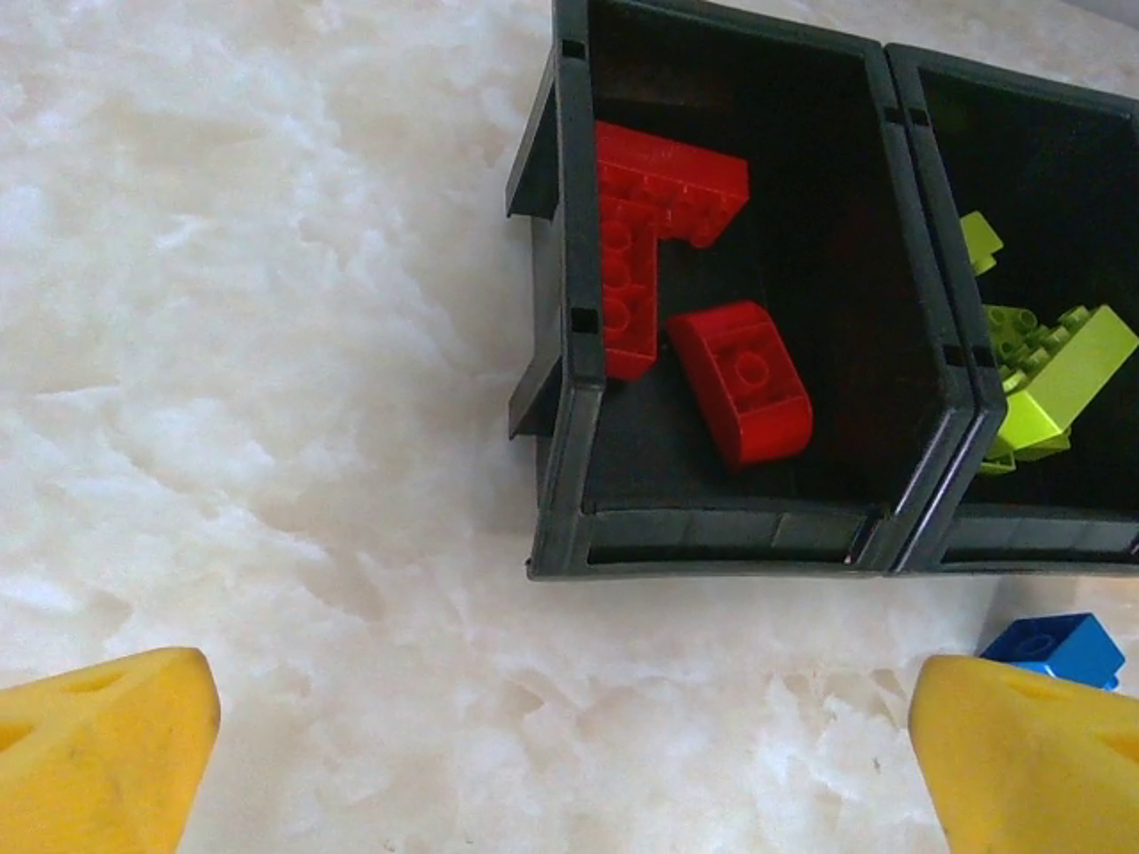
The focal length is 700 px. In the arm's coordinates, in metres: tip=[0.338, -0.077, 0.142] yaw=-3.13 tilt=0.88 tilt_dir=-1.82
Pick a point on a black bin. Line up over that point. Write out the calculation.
Black bin: at (1029, 152)
Going straight down, the gripper lands at: (432, 702)
Gap right in the image ≈ 0.219 m
Gap up in the image ≈ 0.211 m
Image right, in the arm's axes = (cos(yaw), sin(yaw)) = (cos(-3.13), sin(-3.13)) = (-1.000, -0.012)
Image up, in the arm's axes = (-sin(yaw), cos(yaw)) = (0.012, -1.000)
Move = gap right · image right + gap up · image up = 0.219 · (-1.000, -0.012) + 0.211 · (0.012, -1.000) = (-0.216, -0.214) m
Goal = tip + move = (0.338, -0.077) + (-0.216, -0.214) = (0.122, -0.291) m
Length of the move = √((-0.216)² + (-0.214)²) = 0.304 m
Lined up already (within 0.02 m)? 0.304 ≥ 0.02, so no
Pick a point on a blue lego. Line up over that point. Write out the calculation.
Blue lego: at (1070, 648)
Going straight down, the gripper lands at: (432, 702)
Gap right in the image ≈ 0.210 m
Gap up in the image ≈ 0.018 m
Image right, in the arm's axes = (cos(yaw), sin(yaw)) = (cos(-3.13), sin(-3.13)) = (-1.000, -0.012)
Image up, in the arm's axes = (-sin(yaw), cos(yaw)) = (0.012, -1.000)
Move = gap right · image right + gap up · image up = 0.210 · (-1.000, -0.012) + 0.018 · (0.012, -1.000) = (-0.210, -0.021) m
Goal = tip + move = (0.338, -0.077) + (-0.210, -0.021) = (0.128, -0.098) m
Length of the move = √((-0.210)² + (-0.021)²) = 0.211 m
Lined up already (within 0.02 m)? 0.211 ≥ 0.02, so no
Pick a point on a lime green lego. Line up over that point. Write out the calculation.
Lime green lego: at (983, 241)
Going straight down, the gripper lands at: (432, 702)
Gap right in the image ≈ 0.210 m
Gap up in the image ≈ 0.181 m
Image right, in the arm's axes = (cos(yaw), sin(yaw)) = (cos(-3.13), sin(-3.13)) = (-1.000, -0.012)
Image up, in the arm's axes = (-sin(yaw), cos(yaw)) = (0.012, -1.000)
Move = gap right · image right + gap up · image up = 0.210 · (-1.000, -0.012) + 0.181 · (0.012, -1.000) = (-0.208, -0.184) m
Goal = tip + move = (0.338, -0.077) + (-0.208, -0.184) = (0.130, -0.261) m
Length of the move = √((-0.208)² + (-0.184)²) = 0.278 m
Lined up already (within 0.02 m)? 0.278 ≥ 0.02, so no
